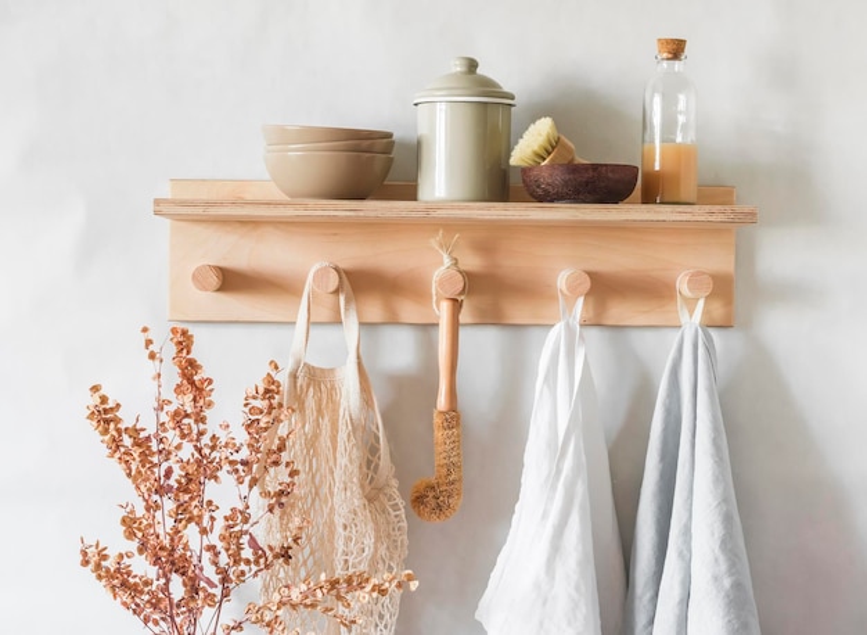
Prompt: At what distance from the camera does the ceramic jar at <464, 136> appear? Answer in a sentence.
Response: The ceramic jar at <464, 136> is at a depth of 61.8 inches.

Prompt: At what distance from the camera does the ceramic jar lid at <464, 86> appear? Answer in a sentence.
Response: The ceramic jar lid at <464, 86> is at a depth of 61.8 inches.

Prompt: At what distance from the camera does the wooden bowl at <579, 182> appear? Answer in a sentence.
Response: The wooden bowl at <579, 182> is at a depth of 60.9 inches.

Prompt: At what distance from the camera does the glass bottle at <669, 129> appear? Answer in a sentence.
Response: The glass bottle at <669, 129> is at a depth of 63.6 inches.

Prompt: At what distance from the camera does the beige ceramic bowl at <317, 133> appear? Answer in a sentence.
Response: The beige ceramic bowl at <317, 133> is at a depth of 61.3 inches.

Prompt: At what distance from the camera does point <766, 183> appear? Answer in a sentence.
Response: Point <766, 183> is at a depth of 66.6 inches.

